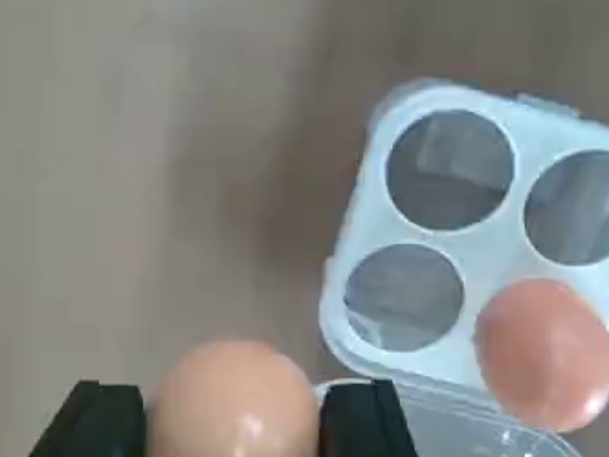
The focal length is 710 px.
Question: Estimate how far from the lens the small tray near <468, 250> is. In millimeters, please.
Answer: 233 millimetres

Question: What distance separates the surface at <331, 210> from the camera (millimeters)?
Answer: 258 millimetres

Question: So how far away from us is the surface at <204, 388> in this picture (millimeters)?
Answer: 128 millimetres

Question: Calculate the distance from the small tray near <468, 250> to the surface at <228, 63>. In millimeters, please.
Answer: 102 millimetres

Question: Guess how far the surface at <608, 248> is from the lens. In millimeters, please.
Answer: 243 millimetres

Question: Are the camera and the surface at <606, 94> separated by more than 300 millimetres? Reply YES or NO.
Answer: NO

Question: Where along the depth axis is the surface at <532, 377>, counting from the camera (millimeters)?
Answer: 220 millimetres

